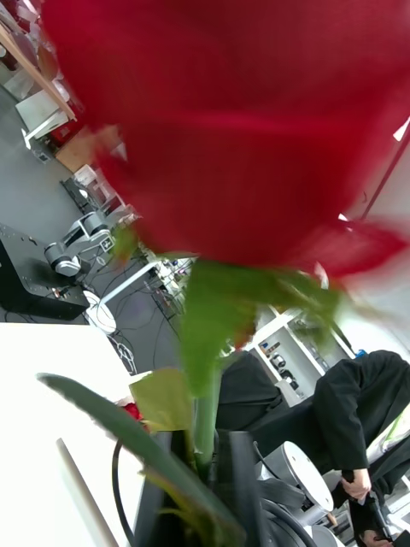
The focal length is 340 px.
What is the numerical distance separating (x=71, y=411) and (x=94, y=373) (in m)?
0.175

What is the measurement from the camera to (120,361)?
1.002m

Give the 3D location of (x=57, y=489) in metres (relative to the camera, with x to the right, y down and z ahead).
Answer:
(-0.227, 0.337, 0.517)

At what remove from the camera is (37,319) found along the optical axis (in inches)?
85.32

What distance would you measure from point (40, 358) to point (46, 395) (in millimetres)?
88

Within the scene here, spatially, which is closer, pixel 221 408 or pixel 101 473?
pixel 101 473

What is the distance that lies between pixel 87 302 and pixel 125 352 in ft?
2.235

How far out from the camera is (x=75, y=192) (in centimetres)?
460.8

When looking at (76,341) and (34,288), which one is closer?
(76,341)

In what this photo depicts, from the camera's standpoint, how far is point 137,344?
10.812 feet

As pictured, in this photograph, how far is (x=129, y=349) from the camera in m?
3.079

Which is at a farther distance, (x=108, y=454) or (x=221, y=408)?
(x=221, y=408)

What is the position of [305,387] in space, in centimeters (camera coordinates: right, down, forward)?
(154.2, 172.0, 503.5)

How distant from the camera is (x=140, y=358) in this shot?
3.155m

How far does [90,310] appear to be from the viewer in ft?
9.269

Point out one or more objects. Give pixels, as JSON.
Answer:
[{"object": "red flower", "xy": [231, 128]}]

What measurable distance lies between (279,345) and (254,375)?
326.0 centimetres

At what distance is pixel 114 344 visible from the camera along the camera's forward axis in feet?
9.486
